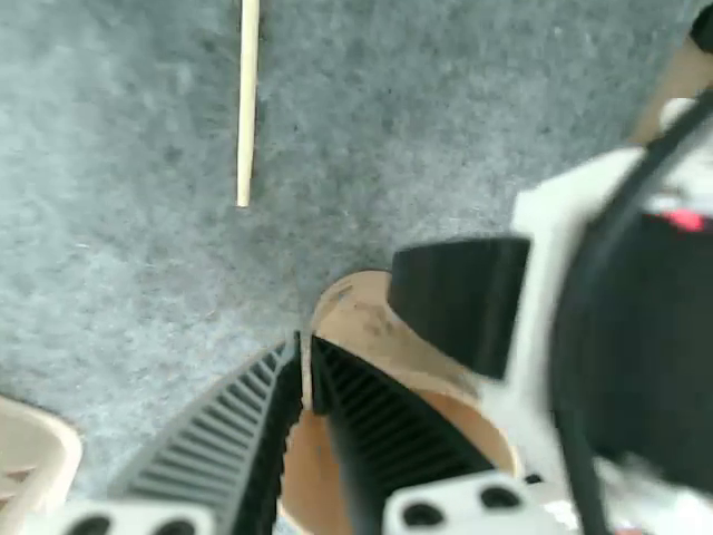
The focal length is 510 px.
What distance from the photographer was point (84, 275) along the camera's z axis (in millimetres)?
198

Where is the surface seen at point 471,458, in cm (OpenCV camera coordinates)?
(2.1, 3.2, 8.2)

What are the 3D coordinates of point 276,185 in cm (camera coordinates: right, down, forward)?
(-2.4, -2.7, 17.9)

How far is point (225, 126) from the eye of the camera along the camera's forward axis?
6.56 inches

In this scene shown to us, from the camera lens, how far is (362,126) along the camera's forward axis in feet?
0.551

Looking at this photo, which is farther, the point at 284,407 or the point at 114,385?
the point at 114,385

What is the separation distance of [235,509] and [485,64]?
142mm

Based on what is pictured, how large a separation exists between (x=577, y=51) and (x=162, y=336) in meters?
0.187

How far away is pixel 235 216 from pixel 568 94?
12.0cm

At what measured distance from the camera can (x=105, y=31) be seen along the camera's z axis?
0.148 m

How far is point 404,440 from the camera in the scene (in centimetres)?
8.7

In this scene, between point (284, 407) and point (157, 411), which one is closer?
point (284, 407)

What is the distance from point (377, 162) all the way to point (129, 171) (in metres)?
0.085

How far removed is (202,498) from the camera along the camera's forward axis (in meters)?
0.074

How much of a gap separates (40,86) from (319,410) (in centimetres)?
13.2

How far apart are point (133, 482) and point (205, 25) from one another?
4.92 inches

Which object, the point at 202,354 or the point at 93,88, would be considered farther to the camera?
the point at 202,354

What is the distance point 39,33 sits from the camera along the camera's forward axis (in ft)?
0.487

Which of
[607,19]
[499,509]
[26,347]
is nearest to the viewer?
[499,509]

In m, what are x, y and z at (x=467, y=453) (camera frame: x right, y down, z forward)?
(0.020, 0.031, 0.083)

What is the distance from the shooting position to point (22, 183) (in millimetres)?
176

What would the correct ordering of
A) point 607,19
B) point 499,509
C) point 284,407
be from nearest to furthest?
point 499,509 → point 284,407 → point 607,19

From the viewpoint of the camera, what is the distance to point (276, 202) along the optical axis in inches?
7.17
